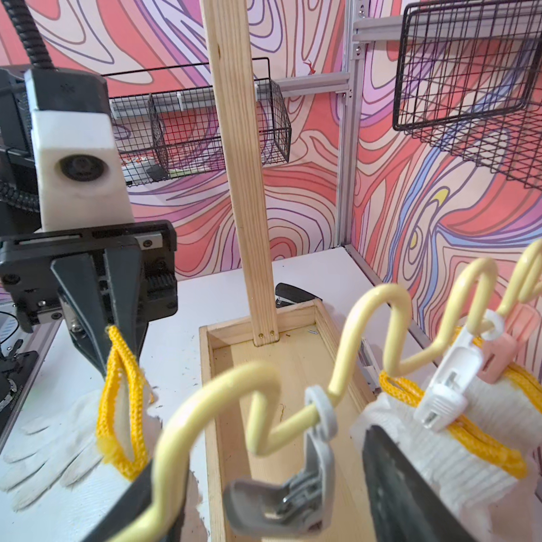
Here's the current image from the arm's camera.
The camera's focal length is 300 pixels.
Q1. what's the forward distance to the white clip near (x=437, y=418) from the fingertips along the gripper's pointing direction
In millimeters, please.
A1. That'd be 52 millimeters.

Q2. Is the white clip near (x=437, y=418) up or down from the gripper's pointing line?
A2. You'd move down.

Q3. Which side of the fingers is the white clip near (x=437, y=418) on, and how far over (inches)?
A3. 3.3 inches right, approximately.

